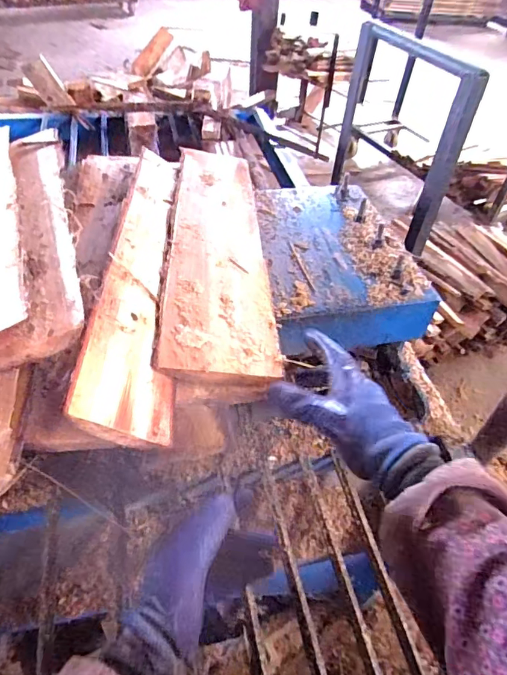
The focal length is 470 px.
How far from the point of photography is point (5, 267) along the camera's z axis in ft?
1.50

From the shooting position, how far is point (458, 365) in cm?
188.9

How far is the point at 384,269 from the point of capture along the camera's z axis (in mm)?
668

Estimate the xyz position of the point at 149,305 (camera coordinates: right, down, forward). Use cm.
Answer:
(-11.5, -3.5, 51.3)

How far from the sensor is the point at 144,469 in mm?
578

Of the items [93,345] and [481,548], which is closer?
[481,548]

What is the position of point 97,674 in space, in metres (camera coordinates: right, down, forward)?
(-0.110, 0.238, 0.329)

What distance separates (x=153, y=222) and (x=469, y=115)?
78.5cm

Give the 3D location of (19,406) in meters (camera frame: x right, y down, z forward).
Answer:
(-0.200, 0.059, 0.399)

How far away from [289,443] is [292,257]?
0.27m

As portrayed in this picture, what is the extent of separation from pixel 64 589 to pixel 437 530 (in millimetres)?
478

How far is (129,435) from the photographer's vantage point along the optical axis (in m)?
0.40

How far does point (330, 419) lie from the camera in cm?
41.7

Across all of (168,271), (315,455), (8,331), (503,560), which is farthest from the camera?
(315,455)

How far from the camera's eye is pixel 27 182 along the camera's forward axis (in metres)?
0.62

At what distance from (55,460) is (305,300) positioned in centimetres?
37.8

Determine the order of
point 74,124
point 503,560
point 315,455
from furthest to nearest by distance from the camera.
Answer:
point 74,124
point 315,455
point 503,560

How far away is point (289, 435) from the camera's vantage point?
2.087 feet

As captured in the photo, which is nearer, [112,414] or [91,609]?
[112,414]

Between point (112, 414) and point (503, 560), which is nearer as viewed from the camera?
point (503, 560)

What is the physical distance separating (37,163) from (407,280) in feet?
1.80

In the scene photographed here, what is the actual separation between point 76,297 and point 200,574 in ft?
0.87

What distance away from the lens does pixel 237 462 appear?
2.007 ft
